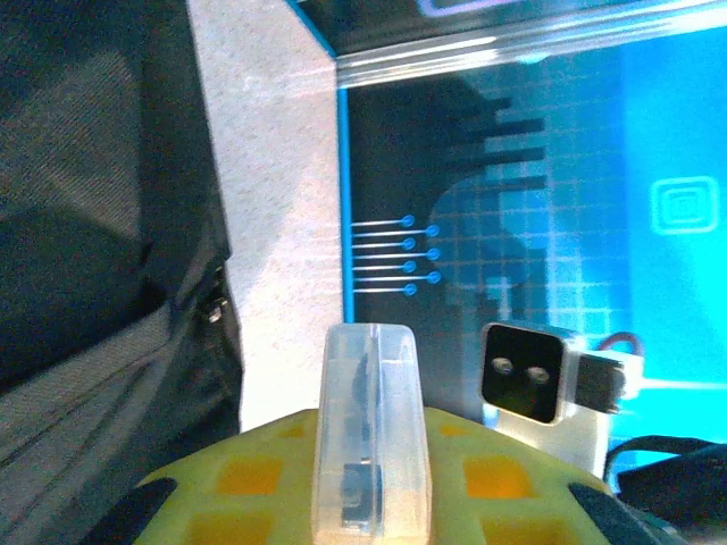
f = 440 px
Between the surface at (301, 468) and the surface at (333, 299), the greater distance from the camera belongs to the surface at (333, 299).
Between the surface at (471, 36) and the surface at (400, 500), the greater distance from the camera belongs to the surface at (471, 36).
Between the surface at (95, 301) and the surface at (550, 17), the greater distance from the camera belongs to the surface at (550, 17).
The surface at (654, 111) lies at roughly 0.607 m from the camera.
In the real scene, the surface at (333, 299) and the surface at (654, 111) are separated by 0.519 m, point to point.
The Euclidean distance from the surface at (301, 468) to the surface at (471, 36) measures 0.713 m.
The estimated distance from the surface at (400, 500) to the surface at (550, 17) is 0.720 m.
